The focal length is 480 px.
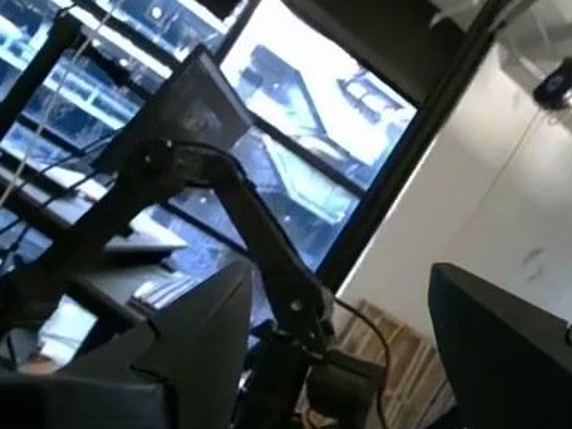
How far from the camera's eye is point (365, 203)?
0.71m

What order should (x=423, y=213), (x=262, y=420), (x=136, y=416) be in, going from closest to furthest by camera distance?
(x=136, y=416) → (x=262, y=420) → (x=423, y=213)

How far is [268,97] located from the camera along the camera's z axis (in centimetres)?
344.1

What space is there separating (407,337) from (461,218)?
0.97m

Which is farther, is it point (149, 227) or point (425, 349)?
point (425, 349)

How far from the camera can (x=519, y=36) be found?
3.49m

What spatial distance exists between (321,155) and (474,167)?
1.11 m

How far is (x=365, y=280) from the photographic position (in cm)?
342.8

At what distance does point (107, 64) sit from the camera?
126.0cm

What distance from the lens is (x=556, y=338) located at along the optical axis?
0.07m

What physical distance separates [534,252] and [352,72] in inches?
72.90

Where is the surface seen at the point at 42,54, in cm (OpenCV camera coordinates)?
(-60.4, -39.8, 118.8)

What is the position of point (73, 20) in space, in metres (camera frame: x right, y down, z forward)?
(-0.519, -0.476, 1.167)

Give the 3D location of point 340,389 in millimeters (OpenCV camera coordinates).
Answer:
(55, 174, 485)

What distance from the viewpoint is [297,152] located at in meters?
3.50

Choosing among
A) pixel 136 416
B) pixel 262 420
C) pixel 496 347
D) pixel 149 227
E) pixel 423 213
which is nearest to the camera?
pixel 136 416

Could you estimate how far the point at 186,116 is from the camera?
1.22 m

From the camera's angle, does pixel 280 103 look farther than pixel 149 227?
Yes

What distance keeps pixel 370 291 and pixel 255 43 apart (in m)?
1.94

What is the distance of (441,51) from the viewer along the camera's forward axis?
3.51m

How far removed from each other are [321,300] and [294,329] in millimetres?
42

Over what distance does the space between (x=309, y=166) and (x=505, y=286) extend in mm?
1656

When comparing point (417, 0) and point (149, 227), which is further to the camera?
point (417, 0)
